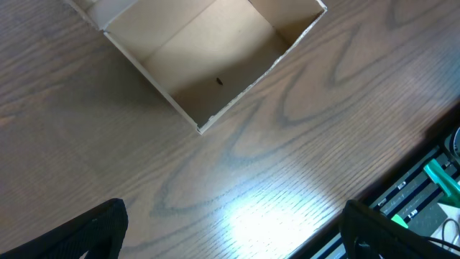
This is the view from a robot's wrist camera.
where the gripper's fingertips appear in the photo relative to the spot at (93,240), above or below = above
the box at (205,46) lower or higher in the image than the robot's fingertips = higher
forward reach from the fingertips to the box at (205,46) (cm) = 28.2
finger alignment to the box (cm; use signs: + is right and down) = [-3.8, -3.2]
